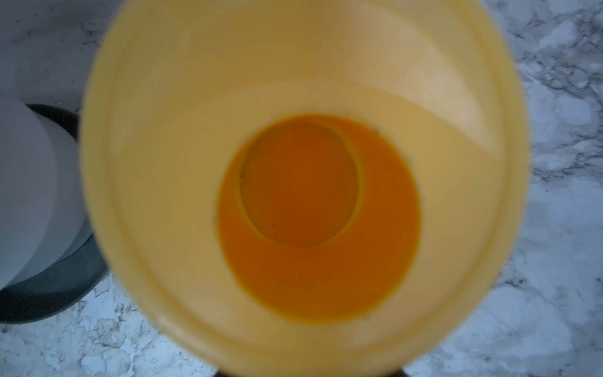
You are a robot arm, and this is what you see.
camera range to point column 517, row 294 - 0.169 m
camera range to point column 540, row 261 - 0.173 m
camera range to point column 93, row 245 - 0.146 m
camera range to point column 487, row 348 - 0.164 m
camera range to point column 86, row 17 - 0.163 m
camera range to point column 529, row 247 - 0.173 m
